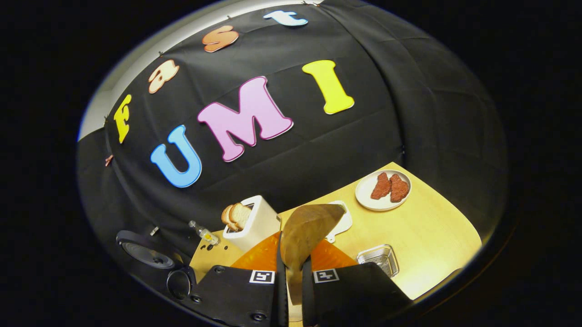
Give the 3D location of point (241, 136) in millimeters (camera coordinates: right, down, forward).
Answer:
(-222, -149, 594)

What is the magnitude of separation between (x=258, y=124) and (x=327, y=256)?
1.967 ft

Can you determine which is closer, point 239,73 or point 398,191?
point 398,191

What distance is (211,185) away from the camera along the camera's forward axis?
645mm

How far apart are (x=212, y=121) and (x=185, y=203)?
1.781 feet

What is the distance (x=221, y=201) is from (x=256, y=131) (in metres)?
0.44

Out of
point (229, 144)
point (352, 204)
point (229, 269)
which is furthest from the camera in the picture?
point (229, 144)

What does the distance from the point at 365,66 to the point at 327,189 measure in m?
0.82

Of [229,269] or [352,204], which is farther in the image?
[352,204]

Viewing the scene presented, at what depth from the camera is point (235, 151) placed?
613 mm

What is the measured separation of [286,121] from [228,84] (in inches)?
13.19

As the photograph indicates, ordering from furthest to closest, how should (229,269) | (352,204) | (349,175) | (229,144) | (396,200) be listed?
1. (349,175)
2. (229,144)
3. (352,204)
4. (396,200)
5. (229,269)

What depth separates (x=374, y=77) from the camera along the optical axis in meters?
0.56

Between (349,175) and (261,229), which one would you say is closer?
(261,229)

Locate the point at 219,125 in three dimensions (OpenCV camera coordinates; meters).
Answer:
(-0.320, -0.207, 0.559)

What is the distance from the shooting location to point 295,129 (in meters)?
0.62

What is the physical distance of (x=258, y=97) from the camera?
21.54 inches

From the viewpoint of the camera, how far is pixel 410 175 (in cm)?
41.6

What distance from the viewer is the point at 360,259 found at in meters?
0.22

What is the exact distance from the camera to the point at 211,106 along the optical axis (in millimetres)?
522

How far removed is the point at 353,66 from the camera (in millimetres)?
536

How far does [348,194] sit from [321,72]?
0.63 m

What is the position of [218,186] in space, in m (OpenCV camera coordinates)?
(-0.370, 0.111, 0.653)
